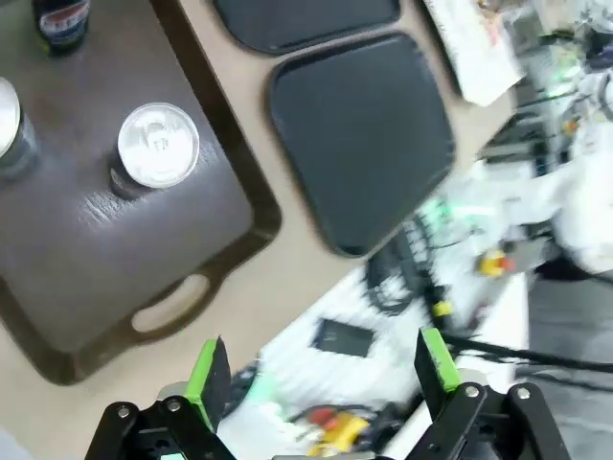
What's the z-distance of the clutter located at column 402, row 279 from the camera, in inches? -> I'd estimate 29.5 inches.
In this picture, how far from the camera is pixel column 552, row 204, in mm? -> It's about 714 millimetres away.
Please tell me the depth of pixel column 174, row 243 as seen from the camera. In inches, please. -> Approximately 12.5 inches.
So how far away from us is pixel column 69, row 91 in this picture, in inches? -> 9.6 inches.
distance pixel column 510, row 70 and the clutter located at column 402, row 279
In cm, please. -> My estimate is 59.2 centimetres.
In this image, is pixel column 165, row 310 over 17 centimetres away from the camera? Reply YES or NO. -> YES
